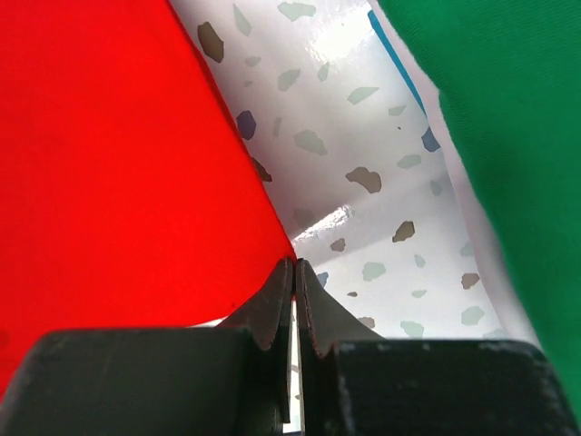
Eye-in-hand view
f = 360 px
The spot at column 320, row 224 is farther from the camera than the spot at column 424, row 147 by 34 millimeters.
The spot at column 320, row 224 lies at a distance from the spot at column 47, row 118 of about 186 millimeters.
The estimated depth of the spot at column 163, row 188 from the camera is 216 millimeters.
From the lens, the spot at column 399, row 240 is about 198 millimeters away.
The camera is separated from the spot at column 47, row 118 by 224 millimeters.
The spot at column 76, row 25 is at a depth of 191 millimeters.
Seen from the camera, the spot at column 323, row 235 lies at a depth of 211 millimeters.
